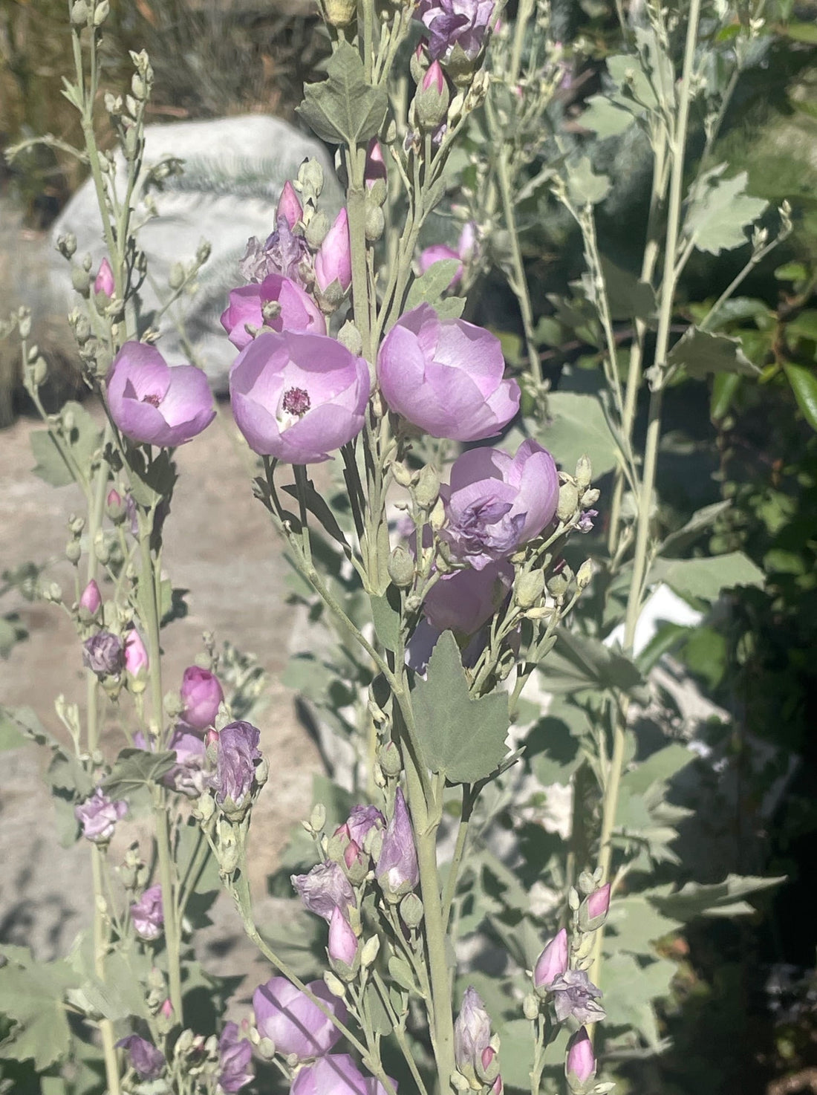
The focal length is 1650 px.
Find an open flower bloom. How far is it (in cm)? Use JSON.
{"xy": [298, 395], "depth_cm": 49.7}
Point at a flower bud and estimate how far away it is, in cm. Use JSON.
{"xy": [551, 963], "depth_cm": 55.5}
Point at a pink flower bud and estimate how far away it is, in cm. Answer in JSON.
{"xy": [335, 255], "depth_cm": 49.5}
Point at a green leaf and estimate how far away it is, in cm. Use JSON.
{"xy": [458, 720], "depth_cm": 49.5}
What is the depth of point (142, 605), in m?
0.673
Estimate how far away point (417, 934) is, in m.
0.533
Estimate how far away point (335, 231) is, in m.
0.493
